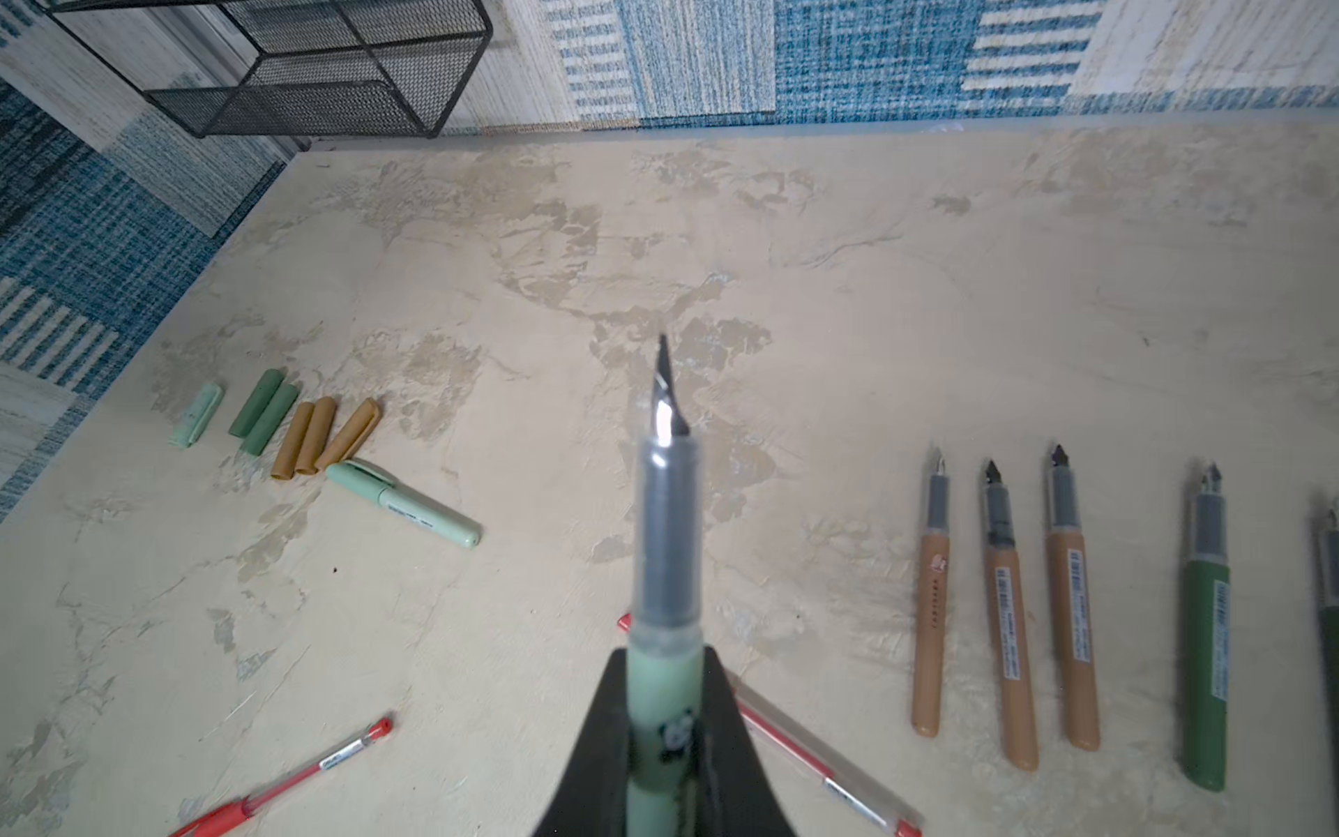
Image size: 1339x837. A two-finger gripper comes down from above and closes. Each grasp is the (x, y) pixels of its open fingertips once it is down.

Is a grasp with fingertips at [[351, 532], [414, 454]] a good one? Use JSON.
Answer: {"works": true}

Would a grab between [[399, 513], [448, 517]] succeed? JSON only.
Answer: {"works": false, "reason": "too_narrow"}

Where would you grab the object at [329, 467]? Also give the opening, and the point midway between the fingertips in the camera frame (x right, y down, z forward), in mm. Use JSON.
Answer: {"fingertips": [[367, 522], [413, 474]], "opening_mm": 41, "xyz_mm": [-186, 55, 324]}

